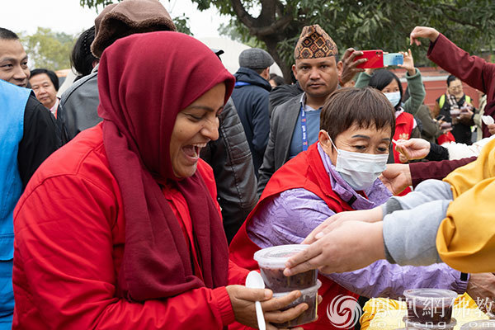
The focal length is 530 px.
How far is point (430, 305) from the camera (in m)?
1.992
